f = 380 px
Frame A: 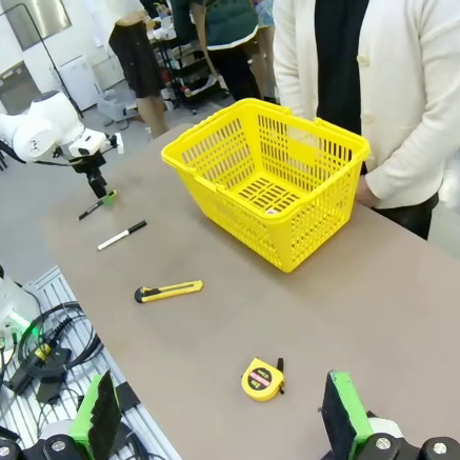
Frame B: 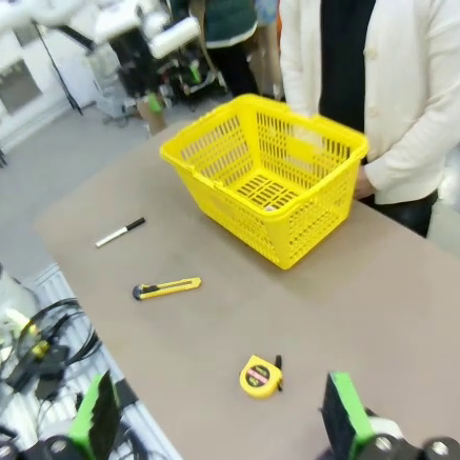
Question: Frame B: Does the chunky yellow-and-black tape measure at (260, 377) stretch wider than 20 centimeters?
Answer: no

